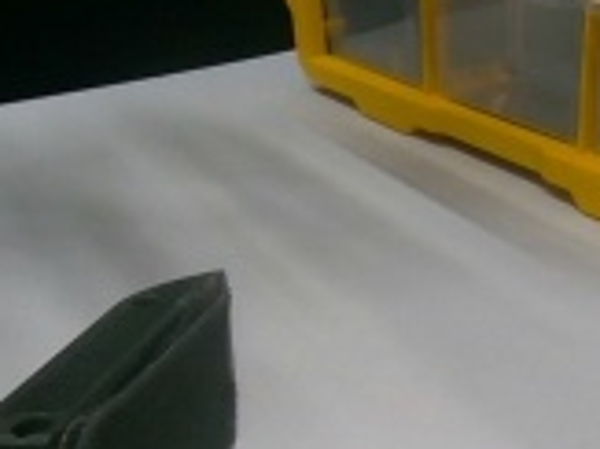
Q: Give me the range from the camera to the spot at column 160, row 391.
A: about 8.0 centimetres
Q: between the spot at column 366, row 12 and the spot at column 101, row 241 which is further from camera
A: the spot at column 366, row 12
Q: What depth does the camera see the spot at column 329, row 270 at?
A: about 34.7 centimetres
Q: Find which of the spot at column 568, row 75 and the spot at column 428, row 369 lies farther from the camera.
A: the spot at column 568, row 75
